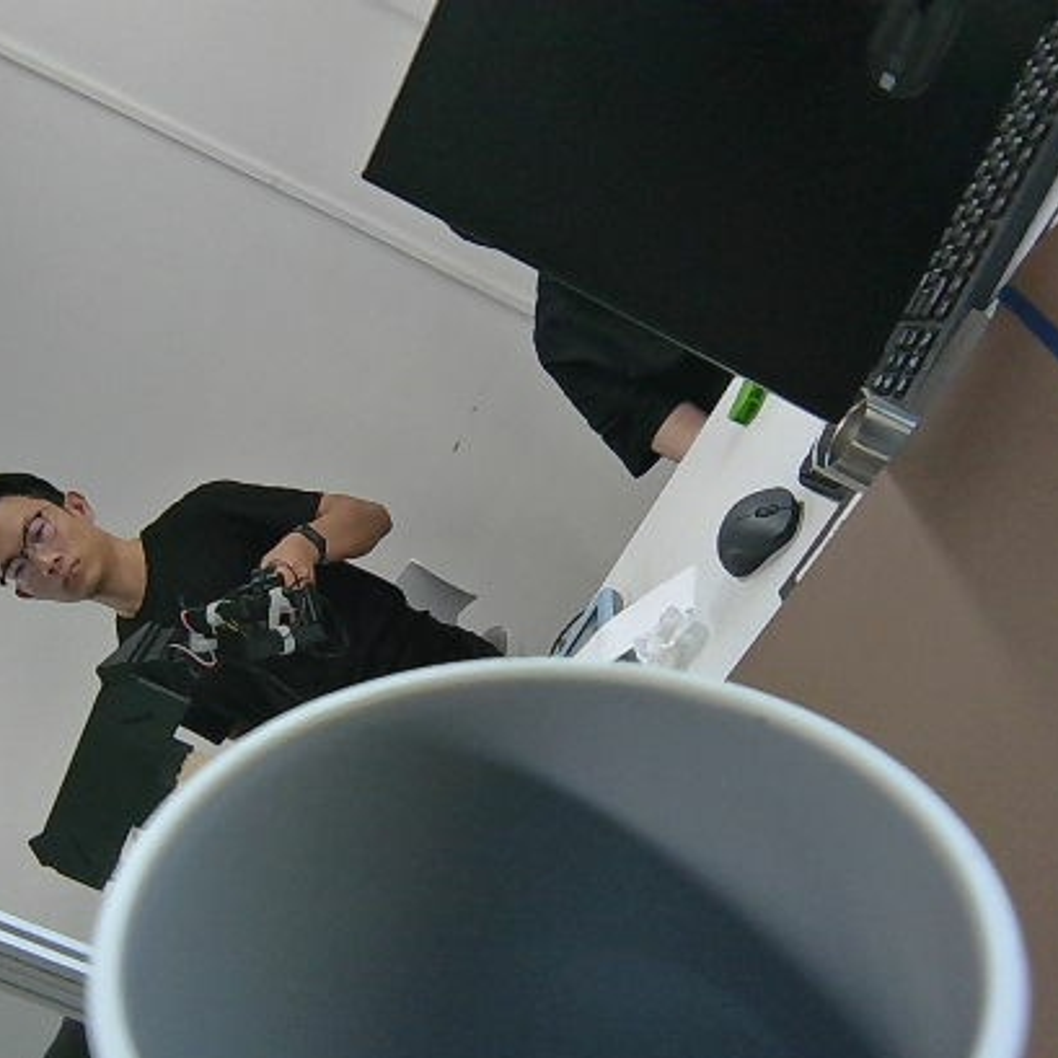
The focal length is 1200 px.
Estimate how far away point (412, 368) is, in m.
2.673
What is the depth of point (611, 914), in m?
0.144
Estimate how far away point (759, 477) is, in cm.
118.2
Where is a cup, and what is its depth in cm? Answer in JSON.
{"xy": [539, 950], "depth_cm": 14.7}
